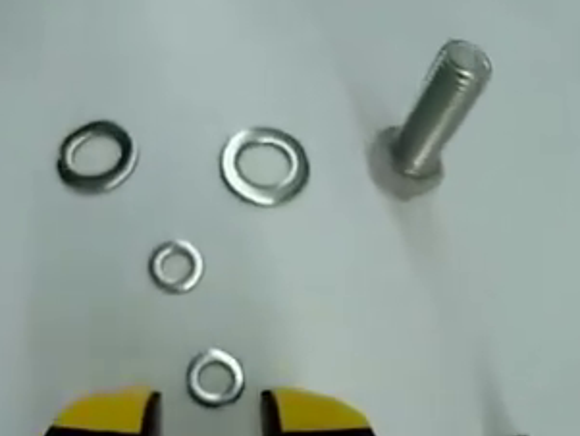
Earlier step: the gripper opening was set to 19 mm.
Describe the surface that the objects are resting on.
A plain, pale grey-white surface
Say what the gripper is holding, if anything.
Nothing; it looks empty
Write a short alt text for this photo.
Four metal rings and a bolt lie spread out in front of a gripper with yellow-tipped fingers.
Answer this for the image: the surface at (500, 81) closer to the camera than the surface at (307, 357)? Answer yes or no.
No
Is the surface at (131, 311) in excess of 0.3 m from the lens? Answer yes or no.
No
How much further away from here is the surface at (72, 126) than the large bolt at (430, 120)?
0.023 m
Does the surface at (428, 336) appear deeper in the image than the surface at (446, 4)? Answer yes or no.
No
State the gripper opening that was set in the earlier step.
The gripper opening was set to 19 mm.
